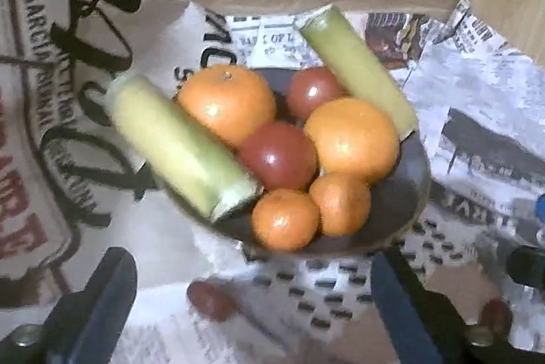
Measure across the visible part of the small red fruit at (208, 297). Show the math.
Real size ≈ 2.6 cm
Opposite edges: (193, 281), (228, 318)
Size in pixels = √((228 - 193)² + (318 - 281)²) = 51 px
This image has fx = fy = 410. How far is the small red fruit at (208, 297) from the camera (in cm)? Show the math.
Distance from the camera = focal length · real size / size in pixels = 410 · 2.6 / 51 = 20.9 cm
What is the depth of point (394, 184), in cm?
26.5
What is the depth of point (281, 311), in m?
0.202
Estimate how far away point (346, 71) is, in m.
0.271
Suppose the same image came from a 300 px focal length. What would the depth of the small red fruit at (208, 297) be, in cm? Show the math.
Distance from the camera = focal length · real size / size in pixels = 300 · 2.6 / 51 = 15.3 cm
